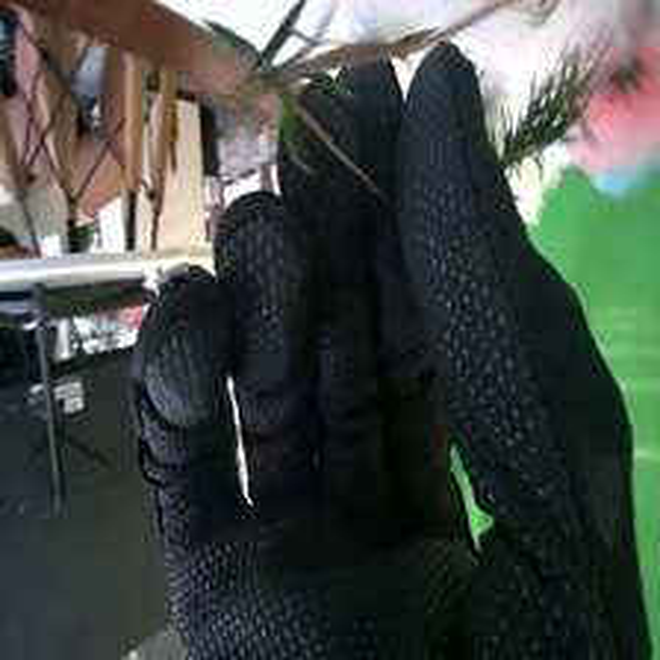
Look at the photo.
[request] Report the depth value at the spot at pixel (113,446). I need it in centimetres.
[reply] Around 65.8 cm.
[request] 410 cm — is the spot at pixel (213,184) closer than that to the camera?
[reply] Yes.
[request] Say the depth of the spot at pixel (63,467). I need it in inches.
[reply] 23.8 in from the camera.
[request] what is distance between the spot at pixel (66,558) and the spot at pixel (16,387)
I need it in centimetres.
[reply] About 19.3 cm.
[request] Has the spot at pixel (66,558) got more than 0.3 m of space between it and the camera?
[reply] Yes.
